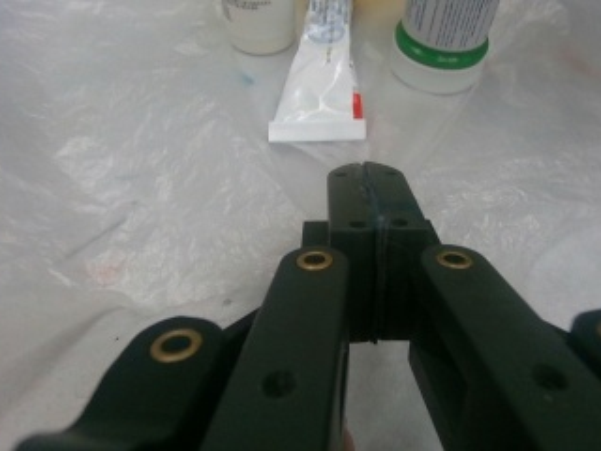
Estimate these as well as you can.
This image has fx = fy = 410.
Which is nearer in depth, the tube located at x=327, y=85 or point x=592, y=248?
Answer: Point x=592, y=248 is closer to the camera.
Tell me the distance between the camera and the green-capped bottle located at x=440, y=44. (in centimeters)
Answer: Looks like 15.4 cm.
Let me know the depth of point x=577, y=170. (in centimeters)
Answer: I'd say 14.4 cm.
